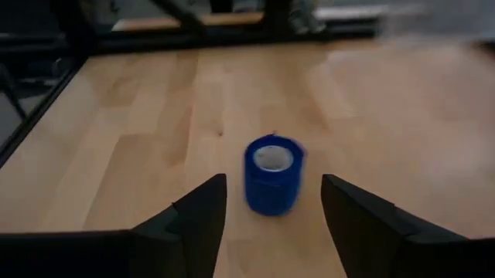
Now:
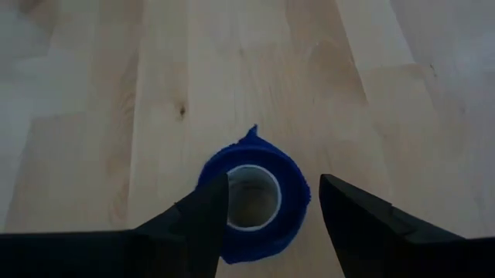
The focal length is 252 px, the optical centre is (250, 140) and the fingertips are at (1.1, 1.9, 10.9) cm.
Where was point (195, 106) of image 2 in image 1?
[229, 132]
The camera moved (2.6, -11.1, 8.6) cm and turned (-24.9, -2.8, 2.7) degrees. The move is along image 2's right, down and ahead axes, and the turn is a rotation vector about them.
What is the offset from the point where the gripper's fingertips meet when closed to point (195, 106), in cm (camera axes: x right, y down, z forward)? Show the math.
Same point in image 1: (229, 132)
Lens distortion: small
With the camera's turn undone = (229, 132) rotated by (24.9, 2.8, -2.7) degrees = (237, 14)
Parallax in y = 14 − 106 = -92 px
Pixels from centre = 14 − 140 = -126 px
Depth = (focal length × move down − pixels from centre × move ahead) ÷ parallax = (252 × (-11.1) − (-126) × 8.6) ÷ (-92) = (-2797.2 − (-1083.6)) ÷ (-92) = -1713.6 ÷ (-92) = 18.6 cm
Right of the camera = (x − centre x) × depth ÷ focal length = (195 − 250) × 18.6 ÷ 252 = -4.1 cm
Down from the camera = (y − centre y) × depth ÷ focal length = (106 − 140) × 18.6 ÷ 252 = -2.5 cm
From the fingertips = (right, down, depth) − fingertips = (-4.1, -2.5, 18.6) − (1.1, 1.9, 10.9) = (-5.2, -4.4, 7.7) cm
If I closed now, would that point be between the fingertips? no
